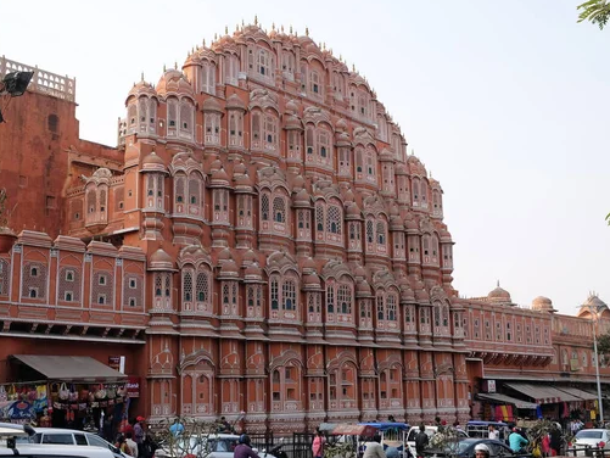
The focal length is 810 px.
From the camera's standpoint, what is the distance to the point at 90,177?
128 feet

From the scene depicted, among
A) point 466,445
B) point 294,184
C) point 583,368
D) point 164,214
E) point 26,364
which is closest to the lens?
point 466,445

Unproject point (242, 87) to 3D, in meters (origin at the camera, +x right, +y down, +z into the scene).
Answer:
(-3.34, -7.64, 43.40)

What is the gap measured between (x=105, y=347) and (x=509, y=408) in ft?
101

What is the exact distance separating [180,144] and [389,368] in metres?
17.6

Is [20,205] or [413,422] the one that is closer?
[20,205]

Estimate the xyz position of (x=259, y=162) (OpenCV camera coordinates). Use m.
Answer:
(-2.37, -3.48, 42.33)

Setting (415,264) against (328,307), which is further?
(415,264)

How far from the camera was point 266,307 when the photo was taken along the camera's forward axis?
39.5 m

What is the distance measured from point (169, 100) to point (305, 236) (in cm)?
1017

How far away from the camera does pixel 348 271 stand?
43.7m

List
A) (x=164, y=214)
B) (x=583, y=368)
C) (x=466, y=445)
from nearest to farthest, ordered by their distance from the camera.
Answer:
(x=466, y=445) < (x=164, y=214) < (x=583, y=368)

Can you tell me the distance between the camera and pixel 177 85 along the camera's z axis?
130 ft

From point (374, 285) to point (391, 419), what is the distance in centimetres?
1088

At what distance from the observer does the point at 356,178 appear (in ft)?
158

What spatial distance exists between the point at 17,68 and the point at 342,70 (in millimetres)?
20356

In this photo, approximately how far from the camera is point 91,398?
2943 cm

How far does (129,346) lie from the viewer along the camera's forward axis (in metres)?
34.3

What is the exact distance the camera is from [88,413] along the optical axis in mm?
30490

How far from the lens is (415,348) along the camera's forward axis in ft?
156

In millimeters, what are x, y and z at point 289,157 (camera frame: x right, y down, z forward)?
(-871, -3916, 44361)

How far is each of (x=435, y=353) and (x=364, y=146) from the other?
43.9ft

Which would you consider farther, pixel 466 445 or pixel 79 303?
pixel 79 303
